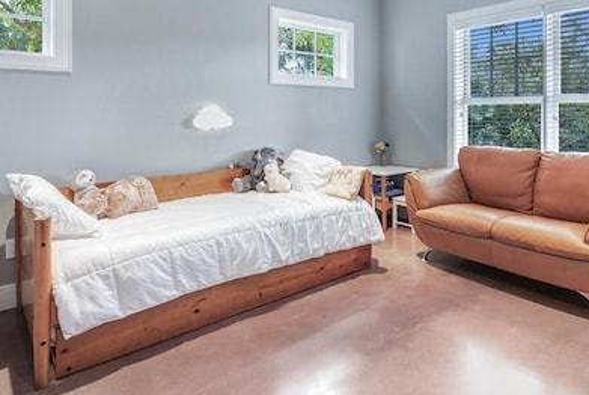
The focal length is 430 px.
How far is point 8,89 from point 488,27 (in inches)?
148

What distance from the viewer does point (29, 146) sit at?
2967 millimetres

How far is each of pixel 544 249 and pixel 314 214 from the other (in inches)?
57.7

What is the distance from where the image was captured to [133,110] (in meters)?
3.30

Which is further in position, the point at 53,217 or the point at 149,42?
the point at 149,42

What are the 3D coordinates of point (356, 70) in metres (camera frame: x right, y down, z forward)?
(0.69, -1.40, 4.57)

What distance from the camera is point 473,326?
2.33 metres

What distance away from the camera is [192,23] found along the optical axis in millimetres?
3469

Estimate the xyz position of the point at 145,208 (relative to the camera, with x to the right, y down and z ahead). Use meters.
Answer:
(-0.97, 0.06, 3.09)

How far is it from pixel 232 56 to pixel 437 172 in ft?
6.52

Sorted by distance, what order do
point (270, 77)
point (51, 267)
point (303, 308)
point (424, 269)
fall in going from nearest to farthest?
1. point (51, 267)
2. point (303, 308)
3. point (424, 269)
4. point (270, 77)

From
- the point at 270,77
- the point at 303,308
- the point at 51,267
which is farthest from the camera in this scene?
the point at 270,77

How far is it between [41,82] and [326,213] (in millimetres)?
1985

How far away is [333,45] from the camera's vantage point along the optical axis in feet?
14.8

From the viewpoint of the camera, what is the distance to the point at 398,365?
2019 millimetres

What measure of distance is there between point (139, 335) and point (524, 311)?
2137 mm

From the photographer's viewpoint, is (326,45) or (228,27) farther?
(326,45)

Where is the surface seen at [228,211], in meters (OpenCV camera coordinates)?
(-0.40, 0.08, 2.91)

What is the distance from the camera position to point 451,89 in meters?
4.08

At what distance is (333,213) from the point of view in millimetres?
3014

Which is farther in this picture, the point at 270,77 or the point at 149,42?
the point at 270,77

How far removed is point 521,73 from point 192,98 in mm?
2844

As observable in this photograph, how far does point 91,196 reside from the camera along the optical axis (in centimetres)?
291
